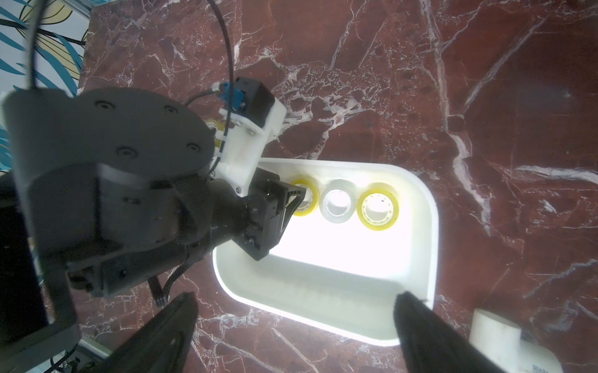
The lateral offset of the tape roll at x=377, y=204 from the gripper fingertips is 0.102 meters right.
For the fingertips to be even with the tape roll at x=377, y=204, the arm must advance 0.162 meters.
